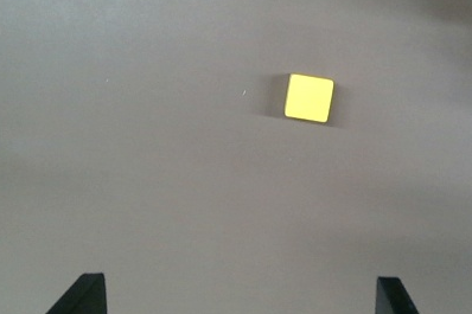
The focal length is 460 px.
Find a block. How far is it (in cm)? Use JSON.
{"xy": [311, 93], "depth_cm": 53.1}
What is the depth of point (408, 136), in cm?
58.6
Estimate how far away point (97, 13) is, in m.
0.567
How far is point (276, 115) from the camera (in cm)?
58.3
